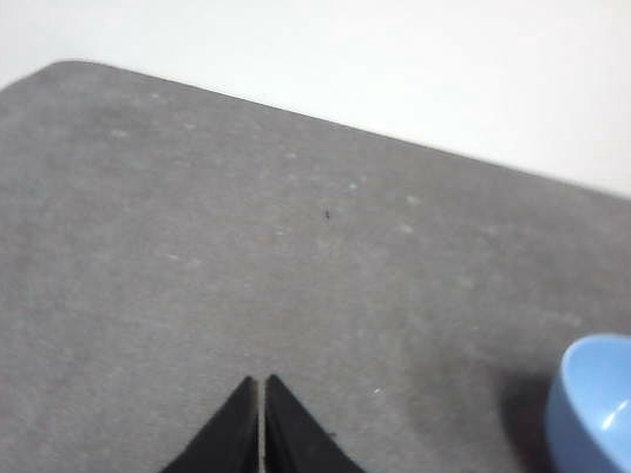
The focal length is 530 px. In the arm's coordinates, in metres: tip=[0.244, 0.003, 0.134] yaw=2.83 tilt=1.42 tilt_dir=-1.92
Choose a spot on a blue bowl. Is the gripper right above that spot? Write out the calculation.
Blue bowl: at (590, 393)
Going straight down, the gripper lands: below the image
Gap right in the image ~ 0.210 m
Gap up in the image ~ 0.135 m
Image right, in the arm's axes = (cos(yaw), sin(yaw)) = (cos(2.83), sin(2.83)) = (-0.952, 0.307)
Image up, in the arm's axes = (-sin(yaw), cos(yaw)) = (-0.307, -0.952)
Move = gap right * image right + gap up * image up = 0.210 * (-0.952, 0.307) + 0.135 * (-0.307, -0.952) = (-0.241, -0.064) m
Goal = tip + move = (0.244, 0.003) + (-0.241, -0.064) = (0.003, -0.061) m
Distance to move = sqrt((-0.241)**2 + (-0.064)**2) = 0.249 m
Lined up (within 0.02 m)? 0.249 >= 0.02, so no
